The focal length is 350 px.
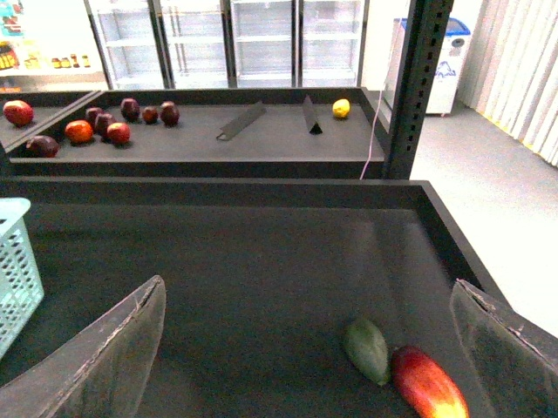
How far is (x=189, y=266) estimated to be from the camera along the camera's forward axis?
692 millimetres

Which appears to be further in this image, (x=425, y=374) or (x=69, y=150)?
(x=69, y=150)

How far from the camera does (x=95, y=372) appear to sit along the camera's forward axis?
0.067 m

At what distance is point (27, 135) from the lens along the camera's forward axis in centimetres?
111.5

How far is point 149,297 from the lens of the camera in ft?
0.285

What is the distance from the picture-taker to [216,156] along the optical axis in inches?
43.55

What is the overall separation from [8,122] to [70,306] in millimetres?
1229

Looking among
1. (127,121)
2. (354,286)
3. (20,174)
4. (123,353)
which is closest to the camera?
(123,353)

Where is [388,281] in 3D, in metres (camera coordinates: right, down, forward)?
(0.206, 0.130, 0.654)

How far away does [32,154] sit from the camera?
107.1cm

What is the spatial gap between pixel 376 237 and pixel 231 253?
318mm

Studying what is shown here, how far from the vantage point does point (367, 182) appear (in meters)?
0.831

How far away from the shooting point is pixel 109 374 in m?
0.072

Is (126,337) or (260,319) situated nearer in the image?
(126,337)

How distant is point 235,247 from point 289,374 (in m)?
0.309

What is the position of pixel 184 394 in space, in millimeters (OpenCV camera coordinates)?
(-132, 252, 479)

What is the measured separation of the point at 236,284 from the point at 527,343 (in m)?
0.603
